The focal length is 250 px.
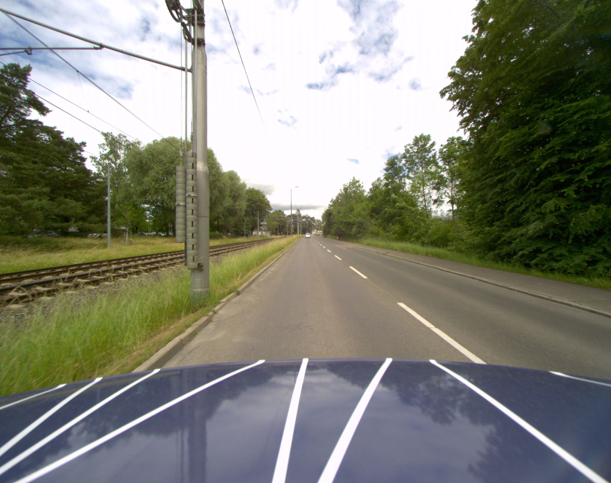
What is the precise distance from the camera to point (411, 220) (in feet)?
74.6

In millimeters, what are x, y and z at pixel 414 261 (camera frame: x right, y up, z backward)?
(6126, -1105, -13990)

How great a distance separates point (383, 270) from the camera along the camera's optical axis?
10.9 meters

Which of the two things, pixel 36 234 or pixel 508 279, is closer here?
pixel 508 279

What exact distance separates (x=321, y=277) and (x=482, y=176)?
33.5 ft

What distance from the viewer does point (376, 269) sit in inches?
437

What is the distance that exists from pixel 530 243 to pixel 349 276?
7.05 metres

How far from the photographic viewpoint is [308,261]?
14504 mm

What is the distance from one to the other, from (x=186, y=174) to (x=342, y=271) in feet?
23.9

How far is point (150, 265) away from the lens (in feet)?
43.5

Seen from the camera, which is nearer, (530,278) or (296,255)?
(530,278)

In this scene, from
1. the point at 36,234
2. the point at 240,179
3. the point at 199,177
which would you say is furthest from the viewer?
the point at 240,179

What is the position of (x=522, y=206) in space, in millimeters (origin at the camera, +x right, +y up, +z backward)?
(9370, 1503, -10641)

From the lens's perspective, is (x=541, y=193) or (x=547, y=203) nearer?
(x=547, y=203)

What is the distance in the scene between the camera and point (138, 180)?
35105 mm

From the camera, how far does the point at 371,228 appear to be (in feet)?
118

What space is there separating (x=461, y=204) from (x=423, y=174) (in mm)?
11363

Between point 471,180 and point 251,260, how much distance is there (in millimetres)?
12042

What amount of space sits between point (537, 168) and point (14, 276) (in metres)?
20.8

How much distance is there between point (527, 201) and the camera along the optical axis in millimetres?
9953

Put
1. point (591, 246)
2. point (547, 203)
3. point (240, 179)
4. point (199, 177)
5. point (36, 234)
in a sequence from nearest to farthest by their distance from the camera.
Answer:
point (199, 177) < point (591, 246) < point (547, 203) < point (36, 234) < point (240, 179)

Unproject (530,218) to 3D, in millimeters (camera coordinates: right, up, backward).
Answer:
(8481, 889, -9296)

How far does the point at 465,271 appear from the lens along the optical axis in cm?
1012
